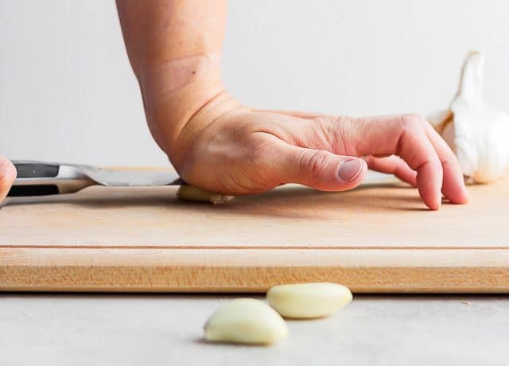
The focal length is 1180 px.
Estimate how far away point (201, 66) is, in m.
0.681
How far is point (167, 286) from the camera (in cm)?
51.1
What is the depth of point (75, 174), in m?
0.673
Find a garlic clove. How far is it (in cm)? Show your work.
Pixel: (246, 323)
Edges: (205, 324), (285, 324)
Apparent size = 285 - 205 = 80 px
Actual size ~ 3.2 cm
Distance from the camera = focal length * actual size / apparent size = 1180 * 3.2 / 80 = 47.2 cm
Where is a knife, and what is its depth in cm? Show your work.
Pixel: (79, 177)
Edges: (15, 181), (179, 177)
Apparent size = sqrt((179 - 15)**2 + (181 - 177)**2) = 164 px
Actual size ~ 9.3 cm
Distance from the camera = focal length * actual size / apparent size = 1180 * 9.3 / 164 = 66.9 cm
